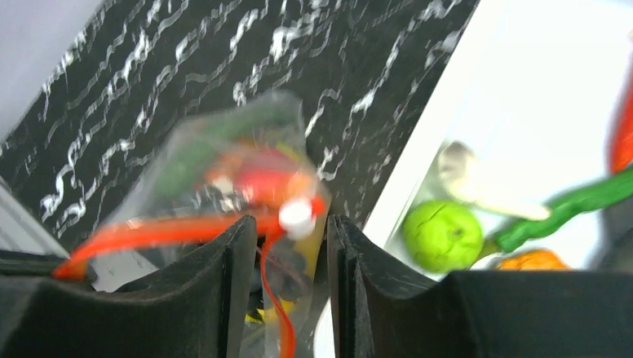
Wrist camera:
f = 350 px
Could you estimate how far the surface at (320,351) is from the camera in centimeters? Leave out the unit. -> 21.8
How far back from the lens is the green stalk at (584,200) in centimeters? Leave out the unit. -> 31.2
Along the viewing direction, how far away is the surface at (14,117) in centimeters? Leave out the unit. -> 47.5
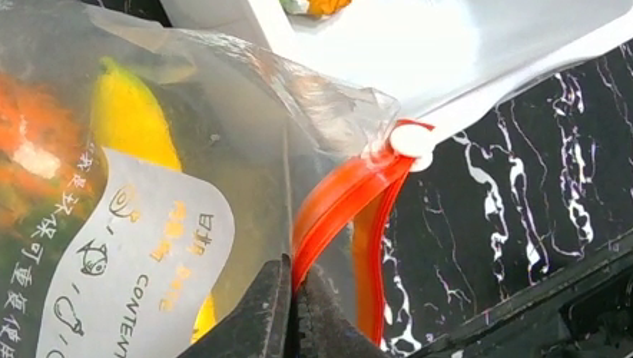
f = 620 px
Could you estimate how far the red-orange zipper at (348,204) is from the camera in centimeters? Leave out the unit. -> 14.1
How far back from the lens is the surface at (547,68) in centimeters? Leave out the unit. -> 36.0
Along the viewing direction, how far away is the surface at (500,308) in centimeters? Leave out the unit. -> 51.2
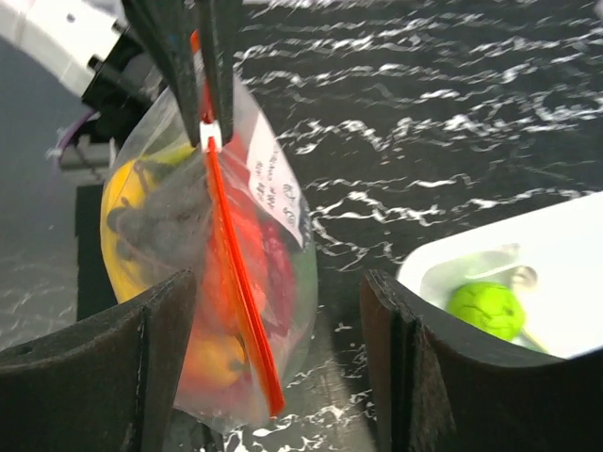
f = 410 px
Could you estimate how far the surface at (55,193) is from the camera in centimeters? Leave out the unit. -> 45.6
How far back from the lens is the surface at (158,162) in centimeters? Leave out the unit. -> 25.0
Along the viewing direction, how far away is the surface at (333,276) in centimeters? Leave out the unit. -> 44.6
